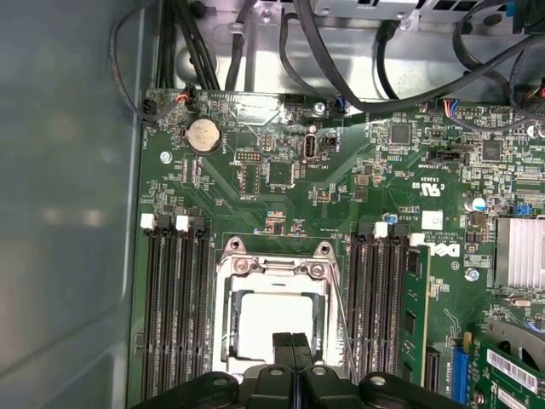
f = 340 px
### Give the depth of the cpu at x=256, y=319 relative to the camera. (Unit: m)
0.201

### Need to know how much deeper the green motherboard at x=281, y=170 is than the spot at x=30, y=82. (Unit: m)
0.091

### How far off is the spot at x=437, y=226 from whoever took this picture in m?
0.210

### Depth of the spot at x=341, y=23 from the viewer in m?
0.227

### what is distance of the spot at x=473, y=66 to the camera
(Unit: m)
0.199

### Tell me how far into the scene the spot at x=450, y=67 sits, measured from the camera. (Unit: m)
0.226

